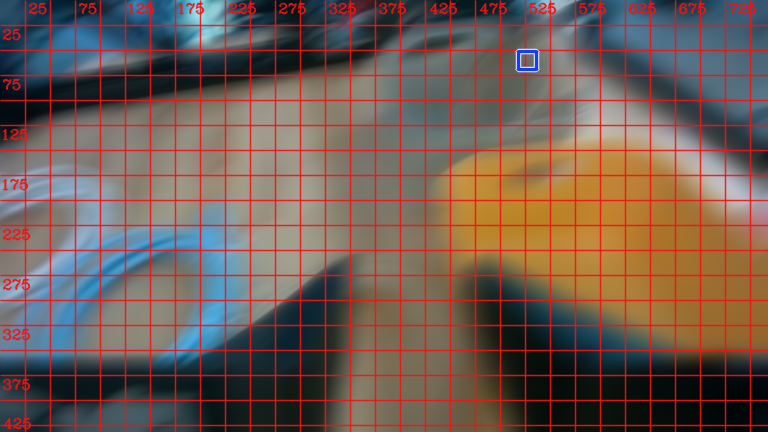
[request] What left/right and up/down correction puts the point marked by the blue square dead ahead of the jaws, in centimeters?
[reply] 11.3 cm right and 6.4 cm up
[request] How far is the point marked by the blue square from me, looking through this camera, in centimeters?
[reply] 33.4 cm
